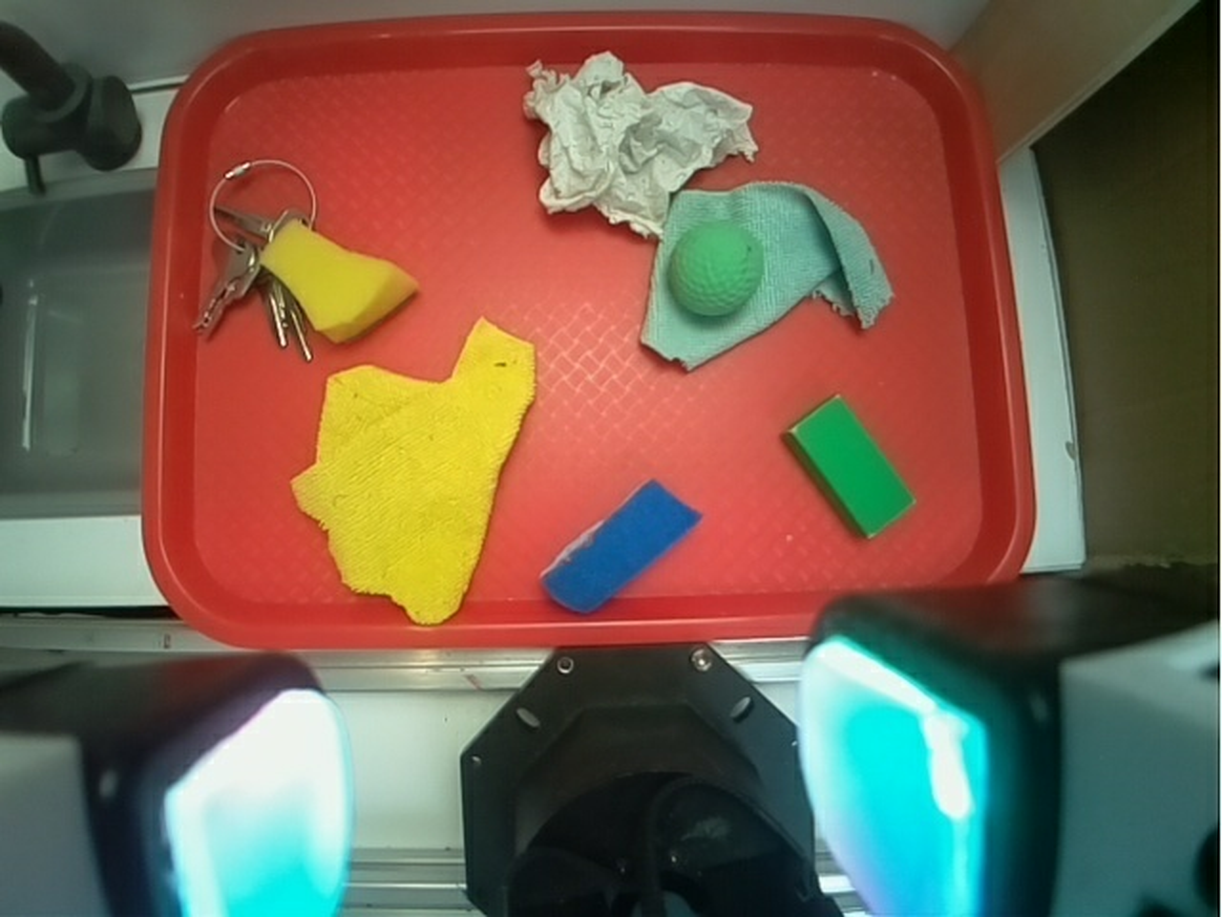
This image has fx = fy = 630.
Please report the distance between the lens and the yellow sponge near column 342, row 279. 272 millimetres
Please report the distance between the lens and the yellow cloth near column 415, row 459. 284 millimetres
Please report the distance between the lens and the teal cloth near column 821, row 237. 285 millimetres
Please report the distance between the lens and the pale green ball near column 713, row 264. 259 millimetres
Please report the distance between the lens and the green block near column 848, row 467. 281 millimetres
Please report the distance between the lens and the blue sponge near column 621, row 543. 279 millimetres
